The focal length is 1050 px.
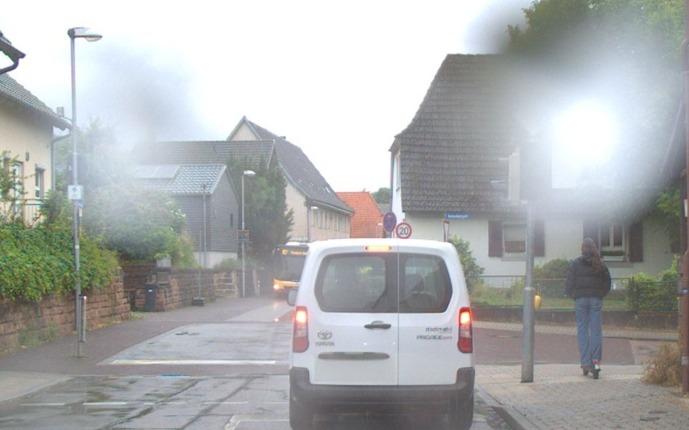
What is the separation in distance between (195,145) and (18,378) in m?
56.8

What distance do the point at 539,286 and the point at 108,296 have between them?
14908 millimetres

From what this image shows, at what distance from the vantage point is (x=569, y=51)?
32410mm

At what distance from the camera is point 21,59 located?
25.0 m

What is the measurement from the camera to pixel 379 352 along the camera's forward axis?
9.61m

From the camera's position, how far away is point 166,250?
135 feet

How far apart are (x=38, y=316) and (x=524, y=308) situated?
12931mm

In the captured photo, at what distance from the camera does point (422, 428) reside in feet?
31.7

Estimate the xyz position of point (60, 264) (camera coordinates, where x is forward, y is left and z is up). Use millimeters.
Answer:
(22235, 5830, -990)

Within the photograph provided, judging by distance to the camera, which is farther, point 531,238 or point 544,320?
point 531,238

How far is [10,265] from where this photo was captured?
19.2 m

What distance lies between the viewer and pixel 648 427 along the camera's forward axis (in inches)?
362

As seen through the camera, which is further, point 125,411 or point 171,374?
point 171,374

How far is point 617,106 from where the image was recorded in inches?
1214

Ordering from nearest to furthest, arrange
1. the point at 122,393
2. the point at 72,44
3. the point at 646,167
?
1. the point at 122,393
2. the point at 72,44
3. the point at 646,167

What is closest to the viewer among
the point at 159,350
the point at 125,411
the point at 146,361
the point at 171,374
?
the point at 125,411

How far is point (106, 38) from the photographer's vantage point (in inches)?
944

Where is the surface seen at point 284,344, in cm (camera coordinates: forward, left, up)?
(965, 55, -112)

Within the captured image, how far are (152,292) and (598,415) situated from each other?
87.1 feet

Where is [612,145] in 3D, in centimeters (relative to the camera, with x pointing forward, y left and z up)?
(3098, -798, 199)

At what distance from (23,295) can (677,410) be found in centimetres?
1354

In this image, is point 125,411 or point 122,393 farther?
point 122,393

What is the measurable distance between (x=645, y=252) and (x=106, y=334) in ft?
73.1
